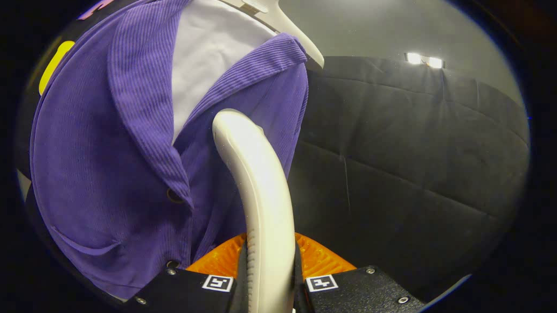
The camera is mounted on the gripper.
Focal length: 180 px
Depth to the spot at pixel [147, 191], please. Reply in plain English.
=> The camera is 122 millimeters from the spot at pixel [147, 191].
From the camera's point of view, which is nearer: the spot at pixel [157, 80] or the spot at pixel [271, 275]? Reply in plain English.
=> That would be the spot at pixel [271, 275].
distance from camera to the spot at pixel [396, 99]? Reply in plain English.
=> I'd estimate 547 millimeters.
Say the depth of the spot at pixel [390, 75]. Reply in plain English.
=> About 578 millimeters from the camera.
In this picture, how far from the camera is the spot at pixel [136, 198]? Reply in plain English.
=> It's roughly 117 millimeters from the lens.
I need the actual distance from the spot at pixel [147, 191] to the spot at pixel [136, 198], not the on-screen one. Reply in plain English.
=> It comes to 17 millimeters.
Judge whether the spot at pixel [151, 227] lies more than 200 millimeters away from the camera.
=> no
